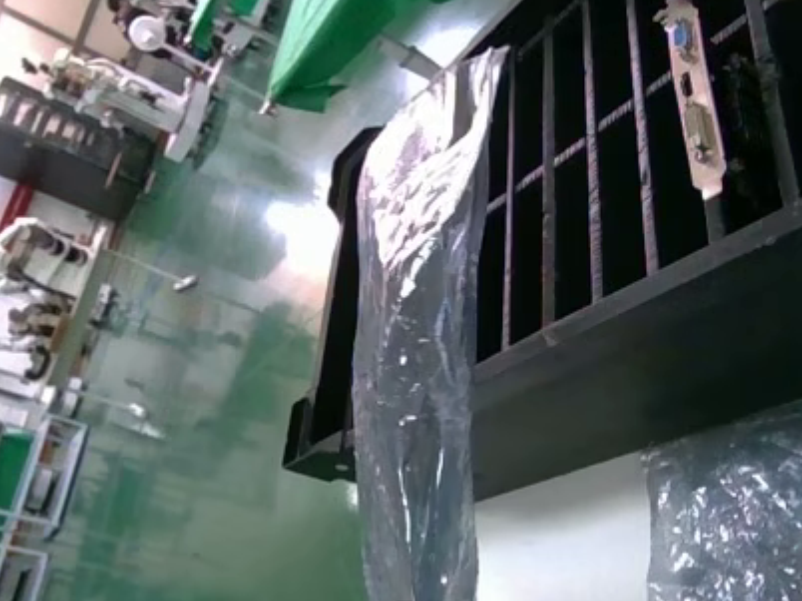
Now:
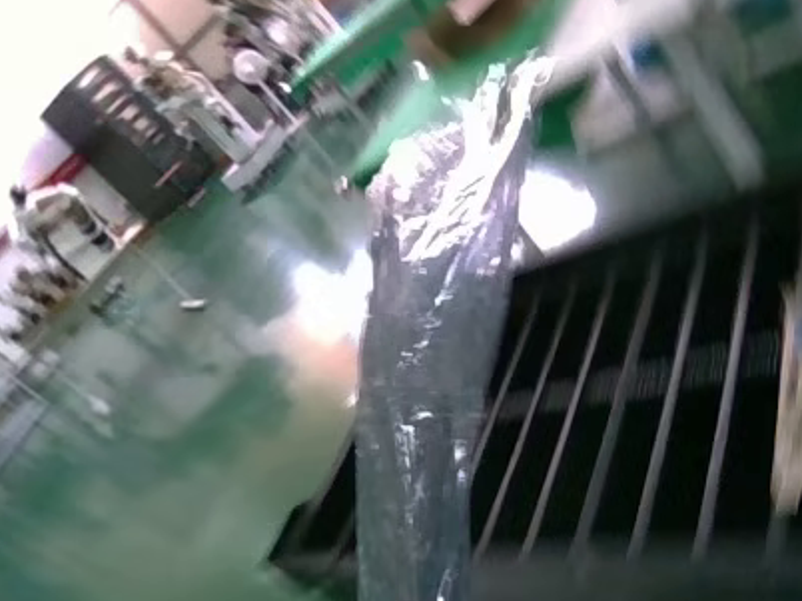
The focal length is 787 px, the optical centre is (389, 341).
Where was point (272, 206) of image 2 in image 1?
[222, 161]
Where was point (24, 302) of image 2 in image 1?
[27, 340]
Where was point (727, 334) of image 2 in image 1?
[626, 60]
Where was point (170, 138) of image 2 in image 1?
[101, 134]
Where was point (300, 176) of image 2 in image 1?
[238, 122]
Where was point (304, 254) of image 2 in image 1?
[268, 194]
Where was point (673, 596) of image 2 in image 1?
[637, 323]
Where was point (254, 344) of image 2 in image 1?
[256, 298]
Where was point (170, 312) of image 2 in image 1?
[168, 299]
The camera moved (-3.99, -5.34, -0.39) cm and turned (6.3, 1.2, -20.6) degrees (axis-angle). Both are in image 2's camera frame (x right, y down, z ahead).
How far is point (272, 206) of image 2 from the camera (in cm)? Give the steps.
Same point in image 1: (222, 161)
Lens distortion: small
With the camera's turn undone = (222, 161) rotated by (-6.3, -1.2, 20.6) degrees = (267, 199)
Parallax in y = 199 − 206 = -7 px, too small to triangulate
Depth ≈ 577.0 cm
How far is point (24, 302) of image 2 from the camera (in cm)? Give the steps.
Same point in image 1: (27, 340)
Lens distortion: small
With the camera's turn undone = (27, 340) rotated by (-6.3, -1.2, 20.6) degrees = (17, 294)
Parallax in y = 294 − 302 = -8 px, too small to triangulate
Depth ≈ 460.8 cm
